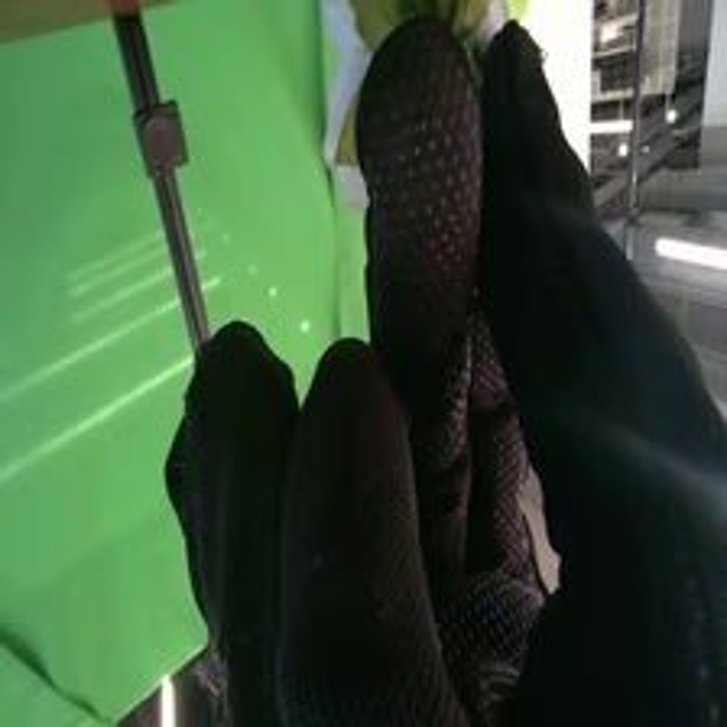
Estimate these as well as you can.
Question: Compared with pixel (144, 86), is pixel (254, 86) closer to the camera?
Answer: no

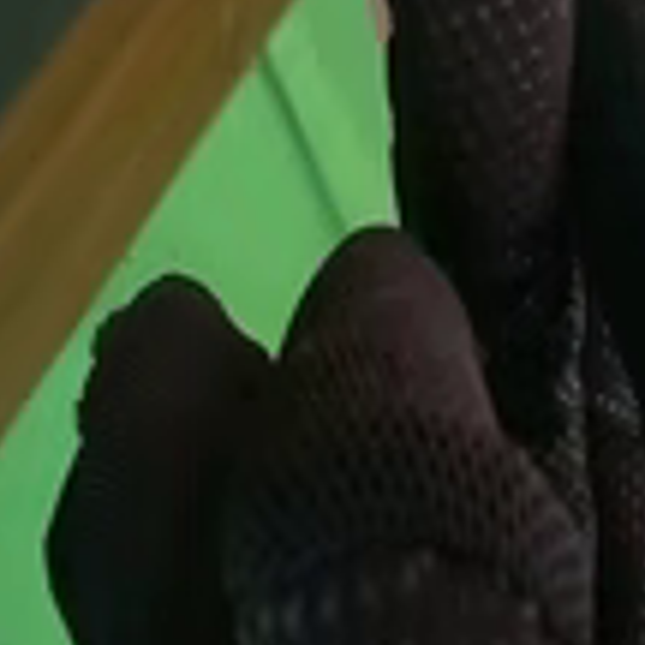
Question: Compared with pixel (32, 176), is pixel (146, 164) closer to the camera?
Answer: no

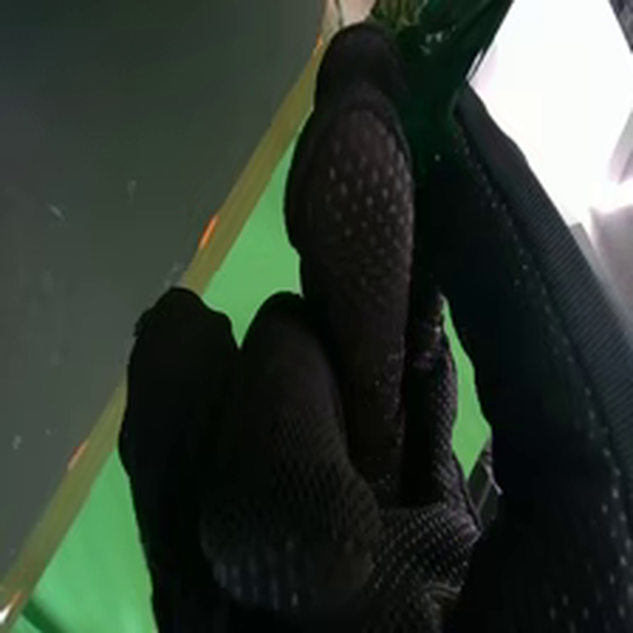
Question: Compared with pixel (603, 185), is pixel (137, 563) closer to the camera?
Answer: yes

